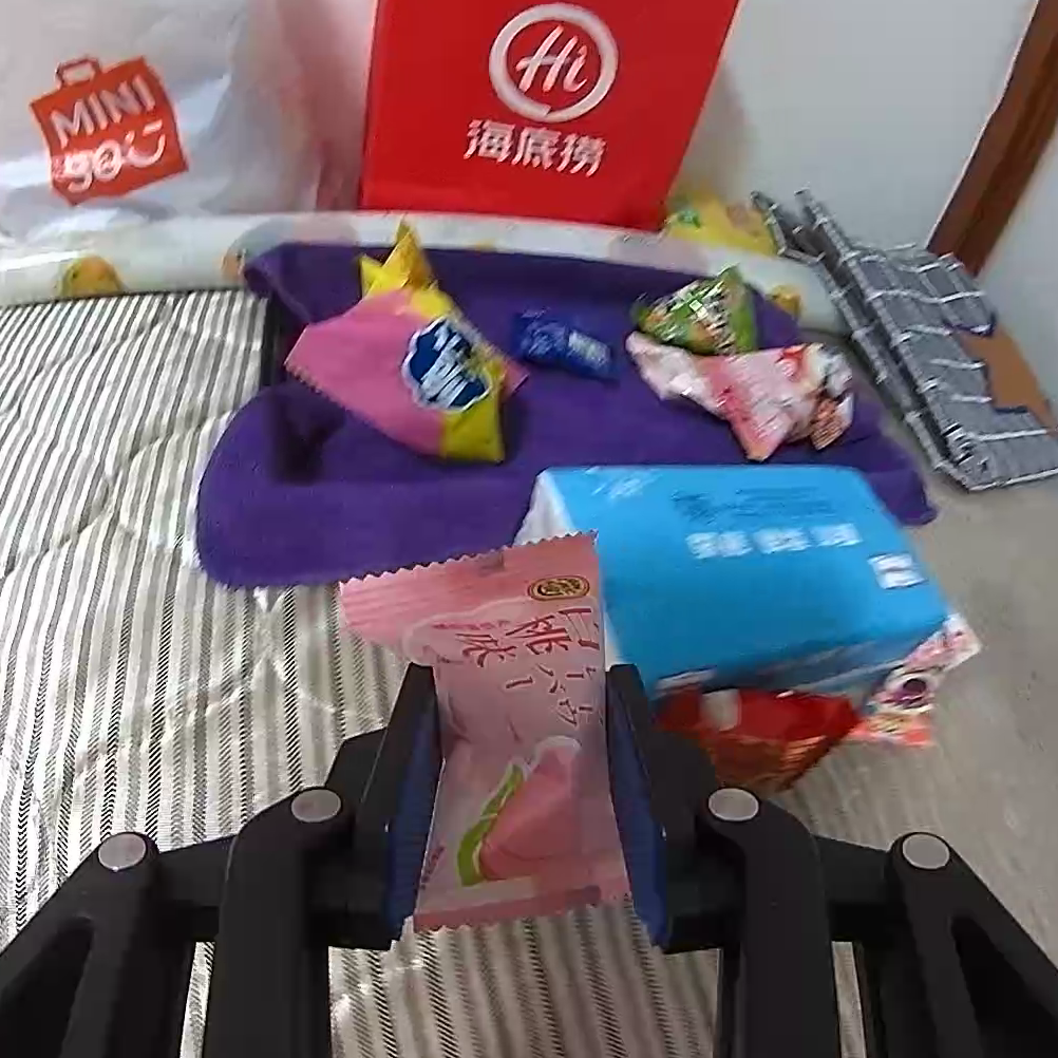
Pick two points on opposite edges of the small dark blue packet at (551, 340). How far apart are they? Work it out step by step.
Real size ≈ 6.0 cm
Endpoints: (513, 331), (615, 356)
Size in the image = √((615 − 513)² + (356 − 331)²) = 105 px
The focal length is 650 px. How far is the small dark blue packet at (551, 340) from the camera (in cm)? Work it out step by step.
Distance from the camera = focal length × real size ÷ size in the image = 650 × 6.0 ÷ 105 = 37.1 cm
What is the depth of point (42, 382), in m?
0.275
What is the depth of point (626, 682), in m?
0.110
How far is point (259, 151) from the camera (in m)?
0.331
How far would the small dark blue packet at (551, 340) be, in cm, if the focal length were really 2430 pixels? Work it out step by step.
Distance from the camera = focal length × real size ÷ size in the image = 2430 × 6.0 ÷ 105 = 138.9 cm
